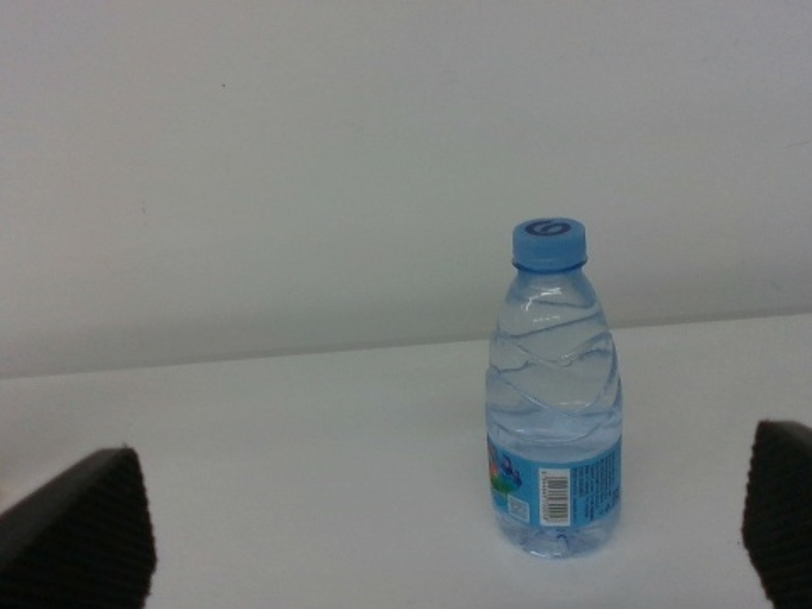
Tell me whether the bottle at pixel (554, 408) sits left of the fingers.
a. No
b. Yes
a

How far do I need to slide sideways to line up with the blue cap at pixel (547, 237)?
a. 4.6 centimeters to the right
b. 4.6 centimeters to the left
a

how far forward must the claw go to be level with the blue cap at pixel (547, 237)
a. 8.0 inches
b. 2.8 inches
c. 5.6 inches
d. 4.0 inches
a

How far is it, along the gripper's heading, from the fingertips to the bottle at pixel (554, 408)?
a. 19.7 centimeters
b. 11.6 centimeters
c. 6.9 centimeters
a

